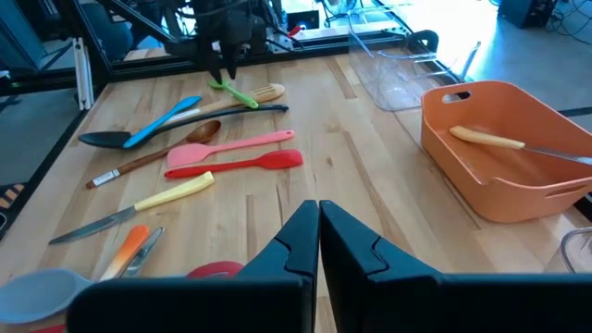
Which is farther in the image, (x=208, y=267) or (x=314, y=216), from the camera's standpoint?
(x=208, y=267)

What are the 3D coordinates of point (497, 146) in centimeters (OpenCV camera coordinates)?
(30.2, -2.8, 44.6)

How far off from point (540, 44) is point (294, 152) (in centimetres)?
324.5

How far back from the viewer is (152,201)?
1.339ft

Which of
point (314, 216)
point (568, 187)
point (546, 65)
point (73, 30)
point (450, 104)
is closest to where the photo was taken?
point (314, 216)

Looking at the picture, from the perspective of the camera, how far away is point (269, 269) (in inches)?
2.38

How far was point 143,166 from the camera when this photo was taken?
47.5 cm

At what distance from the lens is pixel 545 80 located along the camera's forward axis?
2.20 m

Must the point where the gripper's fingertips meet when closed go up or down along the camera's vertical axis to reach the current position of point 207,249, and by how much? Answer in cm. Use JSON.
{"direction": "down", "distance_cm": 8.2}

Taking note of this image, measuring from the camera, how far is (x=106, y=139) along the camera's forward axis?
493 mm

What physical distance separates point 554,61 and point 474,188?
9.569 ft

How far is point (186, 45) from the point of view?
0.48m

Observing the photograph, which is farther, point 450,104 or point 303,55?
point 303,55

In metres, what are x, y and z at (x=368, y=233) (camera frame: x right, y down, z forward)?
(0.019, 0.018, 0.079)

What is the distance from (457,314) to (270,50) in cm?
75.0

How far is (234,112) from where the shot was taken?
54.8 centimetres

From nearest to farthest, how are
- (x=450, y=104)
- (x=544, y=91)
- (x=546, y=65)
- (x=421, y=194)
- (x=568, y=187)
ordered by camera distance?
(x=568, y=187) < (x=421, y=194) < (x=450, y=104) < (x=544, y=91) < (x=546, y=65)

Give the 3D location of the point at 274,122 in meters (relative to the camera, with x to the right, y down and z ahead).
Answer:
(-0.036, -0.076, 0.539)

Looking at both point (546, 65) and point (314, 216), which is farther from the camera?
point (546, 65)

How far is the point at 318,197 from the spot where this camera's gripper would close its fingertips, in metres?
0.30

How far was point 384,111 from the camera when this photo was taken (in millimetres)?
544

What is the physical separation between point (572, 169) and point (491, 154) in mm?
93

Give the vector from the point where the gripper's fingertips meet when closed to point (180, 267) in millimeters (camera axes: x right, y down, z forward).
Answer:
(-140, 99, 234)

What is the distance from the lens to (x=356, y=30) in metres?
0.79

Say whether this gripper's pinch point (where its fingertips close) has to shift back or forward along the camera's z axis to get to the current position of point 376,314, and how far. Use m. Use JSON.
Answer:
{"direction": "back", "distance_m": 0.052}

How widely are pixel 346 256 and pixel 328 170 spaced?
37.1 centimetres

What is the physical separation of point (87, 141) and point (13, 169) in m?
0.14
